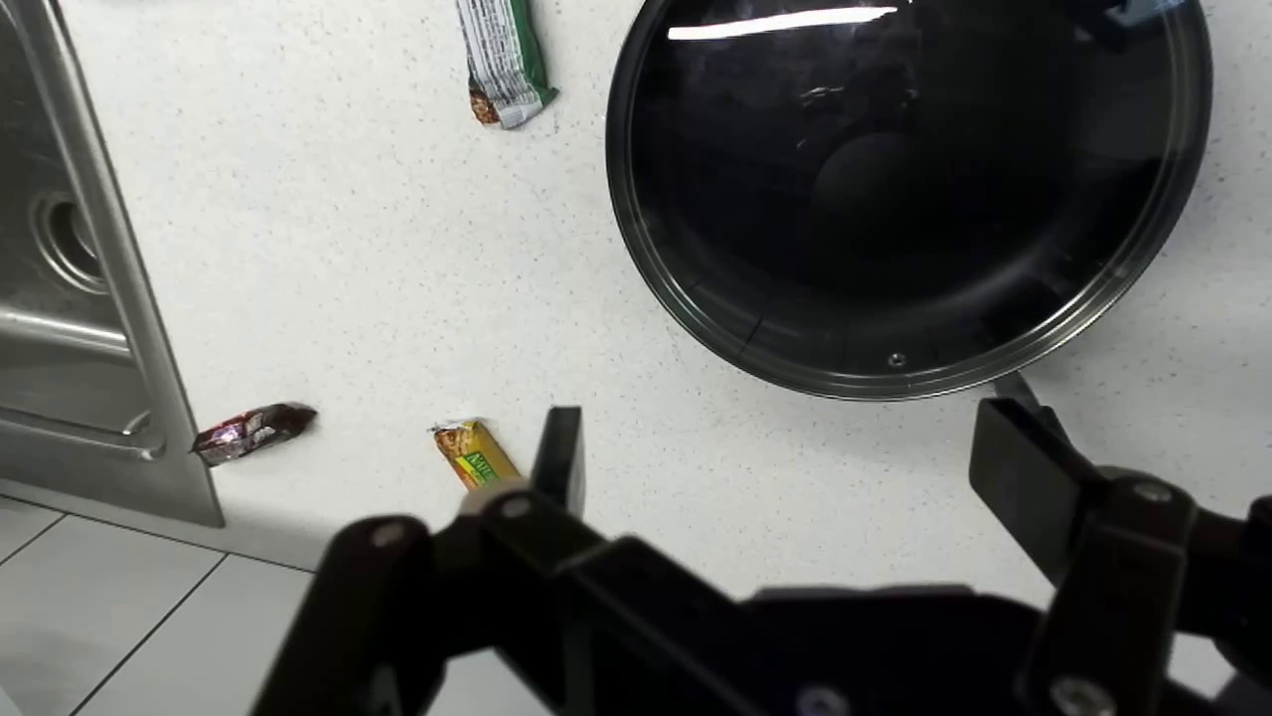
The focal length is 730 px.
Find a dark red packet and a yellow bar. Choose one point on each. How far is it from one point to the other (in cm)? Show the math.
Dark red packet: pixel (253, 433), depth ≈ 62.7 cm
Yellow bar: pixel (477, 452), depth ≈ 57.9 cm
Offset across the image ≈ 20.5 cm
Depth offset = 62.7 - 57.9 = 4.8 cm
Straight-line distance = √(offset across the image² + depth offset²) = √(20.5² + 4.8²) = 21.1 cm
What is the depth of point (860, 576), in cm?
58.1
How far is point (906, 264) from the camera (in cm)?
44.0
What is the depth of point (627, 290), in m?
0.502
